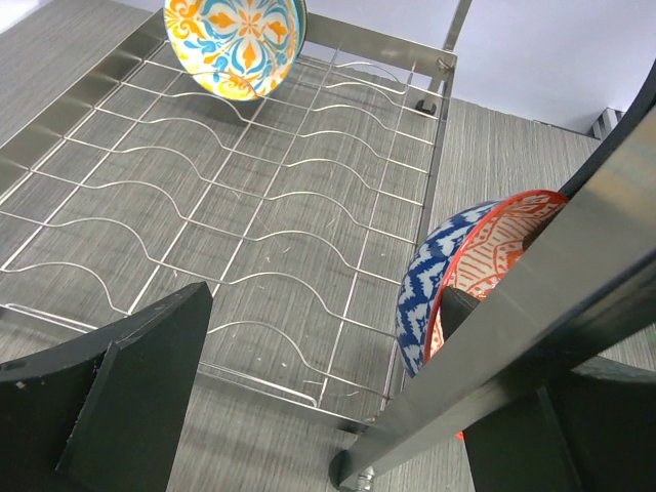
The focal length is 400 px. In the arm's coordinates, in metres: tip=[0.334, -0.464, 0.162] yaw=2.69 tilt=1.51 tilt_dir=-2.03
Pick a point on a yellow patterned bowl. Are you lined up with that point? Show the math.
Yellow patterned bowl: pixel (238, 46)
Spot straight below the gripper: (298, 400)
Offset right in the image ≈ -0.072 m
Offset up in the image ≈ 0.281 m
Image right, in the arm's axes = (cos(yaw), sin(yaw)) = (cos(2.69), sin(2.69)) = (-0.900, 0.436)
Image up, in the arm's axes = (-sin(yaw), cos(yaw)) = (-0.436, -0.900)
Move = offset right · image right + offset up · image up = -0.072 · (-0.900, 0.436) + 0.281 · (-0.436, -0.900) = (-0.058, -0.284) m
New position = tip + move = (0.334, -0.464) + (-0.058, -0.284) = (0.276, -0.748) m
Distance to move = √((-0.058)² + (-0.284)²) = 0.290 m
Lined up (within 0.02 m)? 0.290 ≥ 0.02, so no
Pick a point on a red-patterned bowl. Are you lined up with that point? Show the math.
Red-patterned bowl: pixel (490, 250)
Spot straight below the gripper: (298, 400)
Offset right in the image ≈ 0.090 m
Offset up in the image ≈ 0.047 m
Image right, in the arm's axes = (cos(yaw), sin(yaw)) = (cos(2.69), sin(2.69)) = (-0.900, 0.436)
Image up, in the arm's axes = (-sin(yaw), cos(yaw)) = (-0.436, -0.900)
Move = offset right · image right + offset up · image up = 0.090 · (-0.900, 0.436) + 0.047 · (-0.436, -0.900) = (-0.101, -0.003) m
New position = tip + move = (0.334, -0.464) + (-0.101, -0.003) = (0.233, -0.467) m
Distance to move = √((-0.101)² + (-0.003)²) = 0.101 m
Lined up (within 0.02 m)? 0.101 ≥ 0.02, so no
